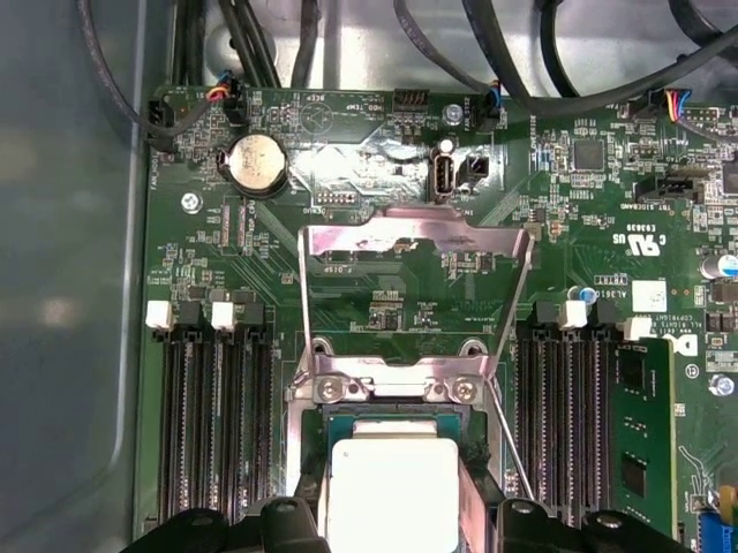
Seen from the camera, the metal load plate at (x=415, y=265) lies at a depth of 16.7 centimetres.
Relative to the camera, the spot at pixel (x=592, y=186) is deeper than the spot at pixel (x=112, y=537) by 2.3 centimetres.
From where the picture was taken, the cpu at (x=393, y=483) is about 14.7 centimetres away.
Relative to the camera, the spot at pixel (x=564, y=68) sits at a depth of 18.7 centimetres.
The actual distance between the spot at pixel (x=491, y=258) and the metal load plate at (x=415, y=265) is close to 2.8 centimetres.
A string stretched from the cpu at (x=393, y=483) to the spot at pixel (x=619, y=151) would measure 14.6 centimetres.
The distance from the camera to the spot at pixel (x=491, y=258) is 16.7 centimetres.
